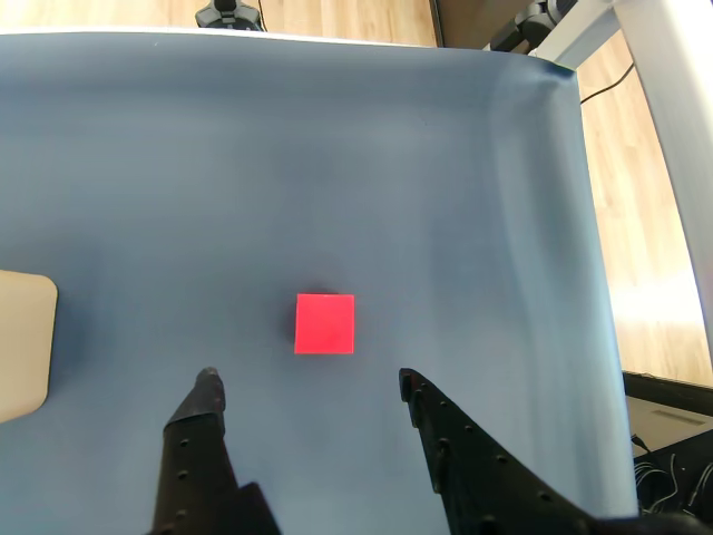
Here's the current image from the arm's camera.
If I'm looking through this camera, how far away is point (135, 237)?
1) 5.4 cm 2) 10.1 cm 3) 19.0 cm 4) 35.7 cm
3
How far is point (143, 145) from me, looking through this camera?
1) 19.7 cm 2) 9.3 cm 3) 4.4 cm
1
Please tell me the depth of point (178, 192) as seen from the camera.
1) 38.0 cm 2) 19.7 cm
2
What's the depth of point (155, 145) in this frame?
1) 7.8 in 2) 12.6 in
1
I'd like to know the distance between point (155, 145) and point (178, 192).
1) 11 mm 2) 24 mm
2
